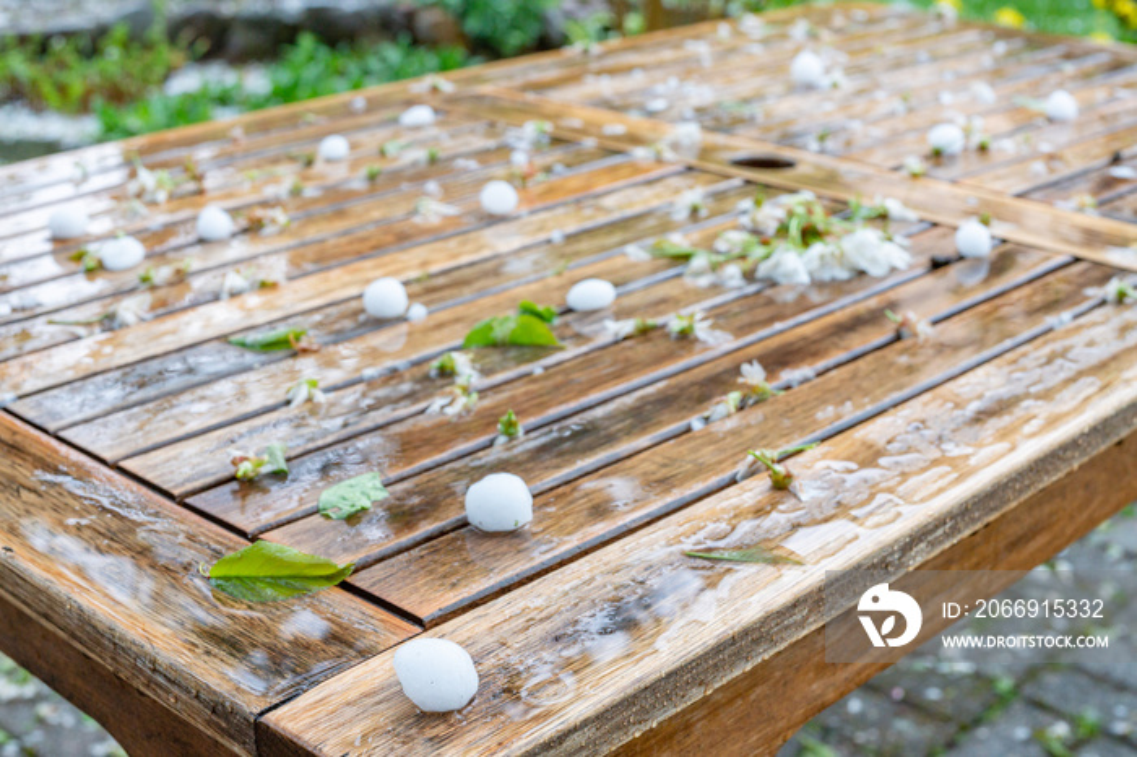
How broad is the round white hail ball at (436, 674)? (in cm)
2.6
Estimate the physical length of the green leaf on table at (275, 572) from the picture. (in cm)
5.7
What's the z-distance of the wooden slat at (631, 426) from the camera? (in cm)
83.4
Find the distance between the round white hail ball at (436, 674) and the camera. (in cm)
64.0
